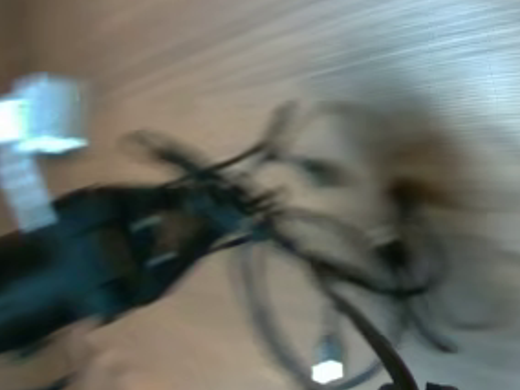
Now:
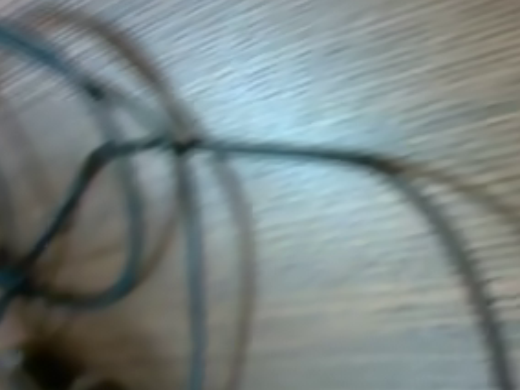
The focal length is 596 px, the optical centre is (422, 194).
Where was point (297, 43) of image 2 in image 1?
out of view
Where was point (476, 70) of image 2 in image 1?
out of view
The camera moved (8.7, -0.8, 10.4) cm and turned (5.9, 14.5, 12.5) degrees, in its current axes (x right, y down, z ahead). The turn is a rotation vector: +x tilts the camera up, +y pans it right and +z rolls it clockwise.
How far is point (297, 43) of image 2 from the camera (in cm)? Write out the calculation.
Same point in image 1: out of view, so can't triangulate
Estimated depth ~ 16.6 cm
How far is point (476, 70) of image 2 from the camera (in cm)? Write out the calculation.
Same point in image 1: out of view, so can't triangulate
Estimated depth ~ 14.6 cm
